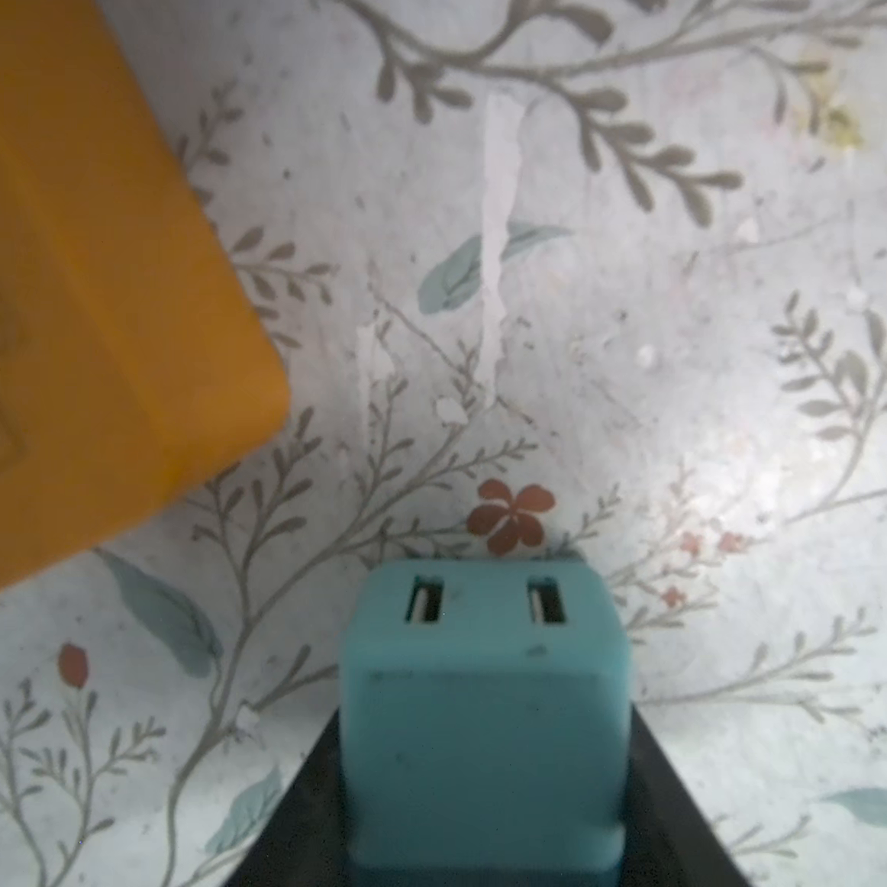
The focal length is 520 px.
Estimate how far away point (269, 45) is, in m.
0.072
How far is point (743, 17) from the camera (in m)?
0.069
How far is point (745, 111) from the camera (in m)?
0.071
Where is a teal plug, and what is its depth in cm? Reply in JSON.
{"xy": [488, 656], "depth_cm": 6.7}
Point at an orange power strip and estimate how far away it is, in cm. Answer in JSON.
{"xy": [14, 363], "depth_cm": 5.4}
